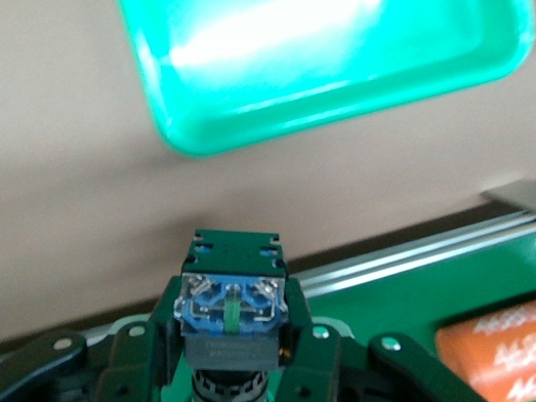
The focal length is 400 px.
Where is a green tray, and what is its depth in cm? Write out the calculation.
Location: (324, 24)
Endpoints: (129, 32), (533, 32)
Apparent size = 533 − 129 = 404 px
Physical size ≈ 25.9 cm
Distance = focal length × physical size / apparent size = 400 × 25.9 / 404 = 25.6 cm
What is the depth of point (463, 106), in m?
0.29
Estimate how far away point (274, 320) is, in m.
0.13
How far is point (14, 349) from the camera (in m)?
0.30
